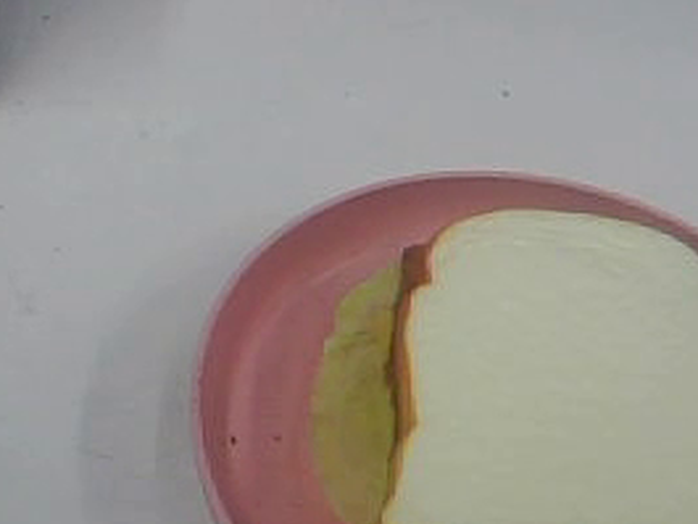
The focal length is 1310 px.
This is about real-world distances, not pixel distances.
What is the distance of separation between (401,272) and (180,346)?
3.27 inches

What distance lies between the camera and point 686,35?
0.604m

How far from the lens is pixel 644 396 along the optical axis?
389 mm

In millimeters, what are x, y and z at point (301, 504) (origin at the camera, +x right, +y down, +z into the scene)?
(-15, 75, 406)

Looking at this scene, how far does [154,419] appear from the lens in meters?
0.430

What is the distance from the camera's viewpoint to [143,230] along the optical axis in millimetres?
491

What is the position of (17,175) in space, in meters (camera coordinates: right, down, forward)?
(-0.130, -0.034, 0.507)

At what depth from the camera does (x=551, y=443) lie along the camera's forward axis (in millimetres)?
376

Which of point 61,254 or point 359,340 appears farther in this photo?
point 61,254

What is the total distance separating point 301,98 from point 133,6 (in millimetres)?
97

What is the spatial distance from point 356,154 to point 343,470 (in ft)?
0.552

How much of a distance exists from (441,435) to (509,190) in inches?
5.56

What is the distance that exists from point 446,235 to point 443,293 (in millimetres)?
25

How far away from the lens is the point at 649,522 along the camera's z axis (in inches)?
14.27

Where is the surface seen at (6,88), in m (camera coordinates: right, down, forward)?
(-0.143, -0.073, 0.543)

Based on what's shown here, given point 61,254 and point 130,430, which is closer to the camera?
point 130,430

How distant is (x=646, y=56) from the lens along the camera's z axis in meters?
0.591

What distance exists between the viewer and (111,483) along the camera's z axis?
0.411 m

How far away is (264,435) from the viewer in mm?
422

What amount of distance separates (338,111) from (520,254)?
150 millimetres
